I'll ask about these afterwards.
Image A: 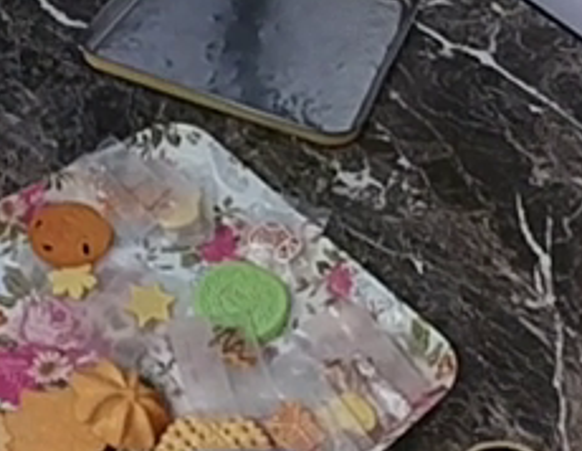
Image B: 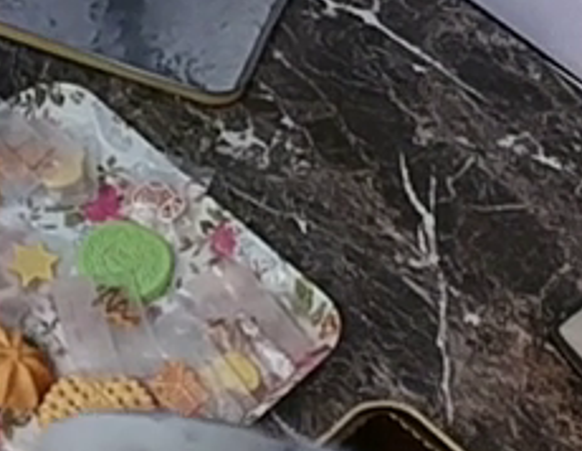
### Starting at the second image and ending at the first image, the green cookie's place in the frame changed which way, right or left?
right

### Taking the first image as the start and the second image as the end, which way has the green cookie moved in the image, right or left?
left

